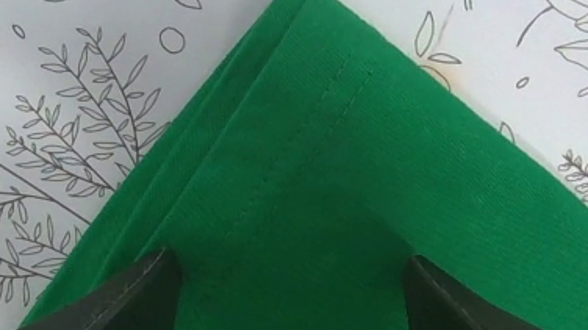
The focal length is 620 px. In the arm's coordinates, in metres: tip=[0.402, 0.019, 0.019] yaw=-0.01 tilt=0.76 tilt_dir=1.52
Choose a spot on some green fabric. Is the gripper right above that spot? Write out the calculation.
Green fabric: pixel (322, 161)
Where the gripper would land: (285, 265)
Gap right in the picture ≈ 0.009 m
Gap up in the picture ≈ 0.026 m
Picture right, in the arm's axes = (cos(yaw), sin(yaw)) = (cos(-0.01), sin(-0.01)) = (1.000, -0.010)
Picture up, in the arm's axes = (-sin(yaw), cos(yaw)) = (0.010, 1.000)
Move = gap right × picture right + gap up × picture up = 0.009 × (1.000, -0.010) + 0.026 × (0.010, 1.000) = (0.009, 0.026) m
New position = tip + move = (0.402, 0.019) + (0.009, 0.026) = (0.411, 0.045) m
Distance to move = √(0.009² + 0.026²) = 0.028 m
Lined up (within 0.02 m)? 0.028 ≥ 0.02, so no
